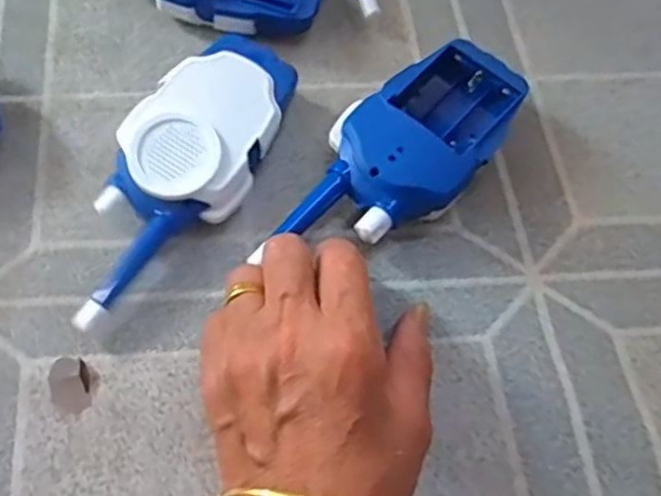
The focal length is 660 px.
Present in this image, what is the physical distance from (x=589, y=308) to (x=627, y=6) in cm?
20.1

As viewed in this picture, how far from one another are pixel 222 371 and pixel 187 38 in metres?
0.203

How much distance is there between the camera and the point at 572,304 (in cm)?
34.1

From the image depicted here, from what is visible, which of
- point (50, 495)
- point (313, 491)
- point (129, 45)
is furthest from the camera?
point (129, 45)

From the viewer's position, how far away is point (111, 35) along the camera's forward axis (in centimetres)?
35.4

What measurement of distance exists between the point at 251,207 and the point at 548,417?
0.535ft

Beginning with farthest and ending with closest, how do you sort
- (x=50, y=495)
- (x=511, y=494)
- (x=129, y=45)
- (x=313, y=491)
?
(x=129, y=45) > (x=511, y=494) > (x=50, y=495) > (x=313, y=491)

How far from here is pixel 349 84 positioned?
0.370 metres

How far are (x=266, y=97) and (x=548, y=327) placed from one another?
0.171m

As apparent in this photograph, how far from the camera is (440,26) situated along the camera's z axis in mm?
396

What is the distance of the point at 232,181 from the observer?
0.301m

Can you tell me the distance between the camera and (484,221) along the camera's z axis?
0.353 meters

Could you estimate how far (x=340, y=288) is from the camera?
0.268 metres

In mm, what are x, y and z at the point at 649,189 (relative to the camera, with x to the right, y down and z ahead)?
(161, -33, 375)

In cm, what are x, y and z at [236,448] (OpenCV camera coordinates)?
(-3.8, 7.6, 25.6)

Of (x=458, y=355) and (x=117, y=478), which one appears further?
(x=458, y=355)

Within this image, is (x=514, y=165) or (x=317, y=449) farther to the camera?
(x=514, y=165)

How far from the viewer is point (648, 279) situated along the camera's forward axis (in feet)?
1.156

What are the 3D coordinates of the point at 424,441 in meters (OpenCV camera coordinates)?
(0.033, 0.074, 0.273)

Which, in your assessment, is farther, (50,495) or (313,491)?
(50,495)

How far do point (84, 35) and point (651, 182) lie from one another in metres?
0.318

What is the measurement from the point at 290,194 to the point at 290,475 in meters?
0.144

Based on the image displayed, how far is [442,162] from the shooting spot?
0.321 m
